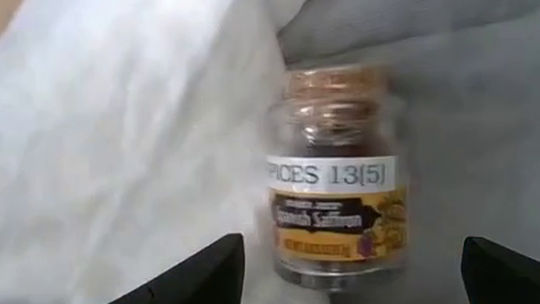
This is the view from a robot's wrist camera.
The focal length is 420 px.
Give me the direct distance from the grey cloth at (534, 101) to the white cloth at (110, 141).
141 mm.
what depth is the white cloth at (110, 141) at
133 mm.
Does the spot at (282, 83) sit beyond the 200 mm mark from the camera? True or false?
False.
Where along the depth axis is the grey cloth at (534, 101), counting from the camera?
138 mm.
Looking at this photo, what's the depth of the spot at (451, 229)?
145 mm.
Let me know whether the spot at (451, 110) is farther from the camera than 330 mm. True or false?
False.
